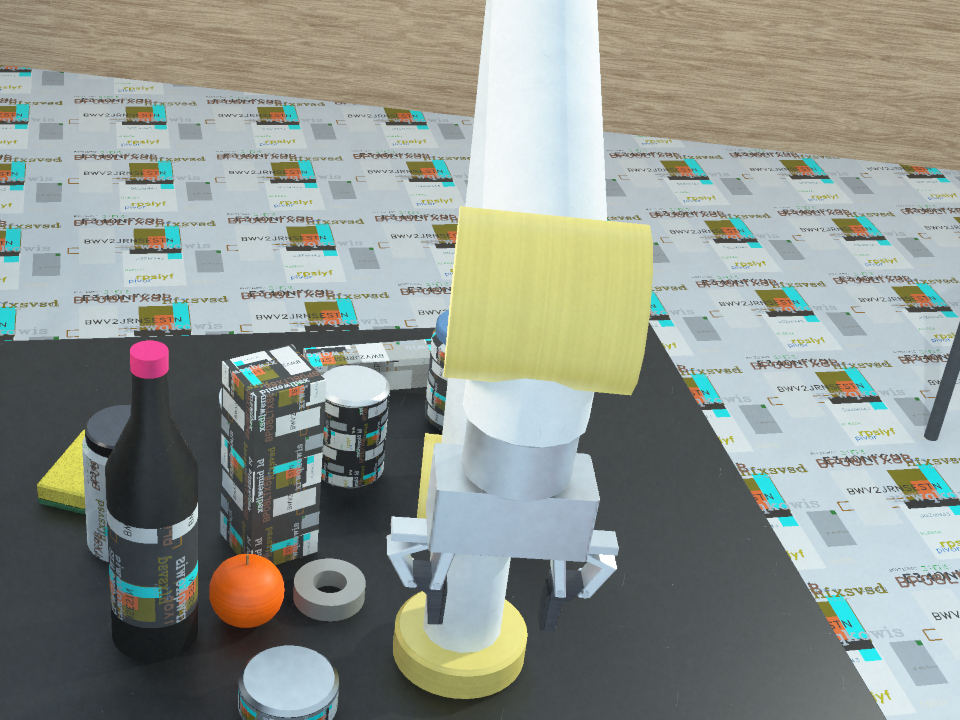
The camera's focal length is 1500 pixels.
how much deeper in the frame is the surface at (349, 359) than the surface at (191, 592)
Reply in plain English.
The distance from the camera to the surface at (349, 359) exceeds that to the surface at (191, 592) by 0.38 m.
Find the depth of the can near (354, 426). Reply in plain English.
By my estimate, the can near (354, 426) is 1.51 m from the camera.
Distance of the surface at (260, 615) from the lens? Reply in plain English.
Measured from the camera, the surface at (260, 615) is 1.34 m away.
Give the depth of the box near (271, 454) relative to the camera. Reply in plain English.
Relative to the camera, the box near (271, 454) sits at a depth of 1.37 m.
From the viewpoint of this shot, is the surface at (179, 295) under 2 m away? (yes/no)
no
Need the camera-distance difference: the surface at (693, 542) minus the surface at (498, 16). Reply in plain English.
With the surface at (498, 16) set to zero depth, the surface at (693, 542) sits at 0.59 m.
